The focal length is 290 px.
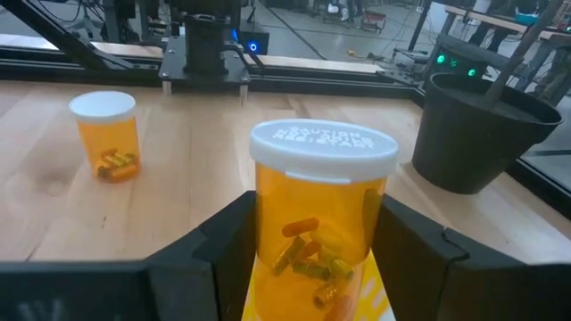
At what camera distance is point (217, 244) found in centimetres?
6.6

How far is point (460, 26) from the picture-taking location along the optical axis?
3375 millimetres

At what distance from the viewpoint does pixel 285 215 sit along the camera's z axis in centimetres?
8.5

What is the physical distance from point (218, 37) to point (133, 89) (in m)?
0.14

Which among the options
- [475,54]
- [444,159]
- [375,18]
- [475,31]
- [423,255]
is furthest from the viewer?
[375,18]

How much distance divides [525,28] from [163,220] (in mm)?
3390

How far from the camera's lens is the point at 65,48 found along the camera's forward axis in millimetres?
363

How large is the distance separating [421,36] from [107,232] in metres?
4.45

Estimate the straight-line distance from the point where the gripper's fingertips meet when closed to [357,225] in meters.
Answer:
0.03

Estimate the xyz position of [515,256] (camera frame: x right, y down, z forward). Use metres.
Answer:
(0.204, 0.085, 0.253)

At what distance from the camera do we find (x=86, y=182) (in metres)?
0.25

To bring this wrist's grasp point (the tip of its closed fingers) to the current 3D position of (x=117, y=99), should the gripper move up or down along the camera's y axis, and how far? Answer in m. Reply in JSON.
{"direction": "up", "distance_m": 0.068}

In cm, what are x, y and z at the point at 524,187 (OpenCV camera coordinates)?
(29.0, 3.4, 34.7)

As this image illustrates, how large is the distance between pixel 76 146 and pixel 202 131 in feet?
0.41

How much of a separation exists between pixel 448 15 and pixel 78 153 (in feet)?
13.62

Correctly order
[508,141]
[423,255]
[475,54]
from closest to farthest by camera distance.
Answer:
[423,255] < [508,141] < [475,54]

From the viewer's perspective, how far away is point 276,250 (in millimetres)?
89

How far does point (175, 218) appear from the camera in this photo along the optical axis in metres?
0.23

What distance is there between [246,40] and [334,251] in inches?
96.47

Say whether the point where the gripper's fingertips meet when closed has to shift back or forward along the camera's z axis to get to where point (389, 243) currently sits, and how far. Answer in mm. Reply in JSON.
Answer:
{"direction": "back", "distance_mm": 24}

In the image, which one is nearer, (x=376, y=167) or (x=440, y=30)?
(x=376, y=167)

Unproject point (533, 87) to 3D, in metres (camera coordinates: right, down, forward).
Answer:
(2.492, -0.718, 2.860)

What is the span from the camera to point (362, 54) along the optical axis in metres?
3.81

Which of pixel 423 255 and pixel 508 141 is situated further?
pixel 508 141

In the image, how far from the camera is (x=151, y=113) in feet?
1.17

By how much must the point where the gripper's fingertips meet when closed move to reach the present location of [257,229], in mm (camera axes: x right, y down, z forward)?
(-19, 4, -14)

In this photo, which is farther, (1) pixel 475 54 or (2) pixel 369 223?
(1) pixel 475 54
